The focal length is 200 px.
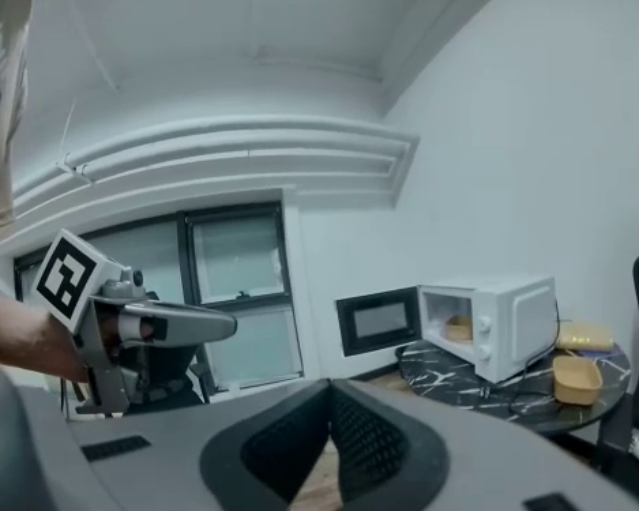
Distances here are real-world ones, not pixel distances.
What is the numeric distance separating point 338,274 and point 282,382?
3.715 ft

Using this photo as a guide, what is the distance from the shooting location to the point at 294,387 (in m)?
0.092

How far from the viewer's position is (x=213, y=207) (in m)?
1.721

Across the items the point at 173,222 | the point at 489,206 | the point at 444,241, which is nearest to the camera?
the point at 489,206

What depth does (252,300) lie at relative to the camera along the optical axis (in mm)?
1724

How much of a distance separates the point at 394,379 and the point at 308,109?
259.7cm

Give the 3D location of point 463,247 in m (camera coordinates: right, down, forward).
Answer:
(0.944, -0.070, 1.172)

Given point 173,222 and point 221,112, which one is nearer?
point 221,112

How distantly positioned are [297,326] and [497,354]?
148.3 cm

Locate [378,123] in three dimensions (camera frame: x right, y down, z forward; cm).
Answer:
(55.7, -131.9, 182.1)

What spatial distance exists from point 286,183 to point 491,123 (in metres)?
1.484

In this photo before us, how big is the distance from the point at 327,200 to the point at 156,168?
1413 mm

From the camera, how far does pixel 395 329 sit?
2.551 feet

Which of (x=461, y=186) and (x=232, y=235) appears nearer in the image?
(x=461, y=186)

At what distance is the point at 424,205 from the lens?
150.5 centimetres

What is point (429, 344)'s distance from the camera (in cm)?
72.7

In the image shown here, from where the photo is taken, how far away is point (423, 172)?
1.472m

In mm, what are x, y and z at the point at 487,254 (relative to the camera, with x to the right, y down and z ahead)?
(988, -28, 1002)

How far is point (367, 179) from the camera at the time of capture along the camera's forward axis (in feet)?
6.181

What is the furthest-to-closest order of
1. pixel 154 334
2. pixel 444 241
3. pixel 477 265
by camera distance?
pixel 444 241, pixel 477 265, pixel 154 334

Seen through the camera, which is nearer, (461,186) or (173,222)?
(461,186)

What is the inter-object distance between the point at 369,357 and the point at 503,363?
147.8 cm

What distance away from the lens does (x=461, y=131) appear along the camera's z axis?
3.482 ft
